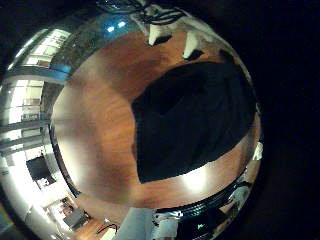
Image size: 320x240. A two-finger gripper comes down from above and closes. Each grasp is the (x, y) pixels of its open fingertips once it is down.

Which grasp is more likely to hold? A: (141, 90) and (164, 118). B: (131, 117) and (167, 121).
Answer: A

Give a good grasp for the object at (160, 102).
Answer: [[145, 91], [167, 112]]

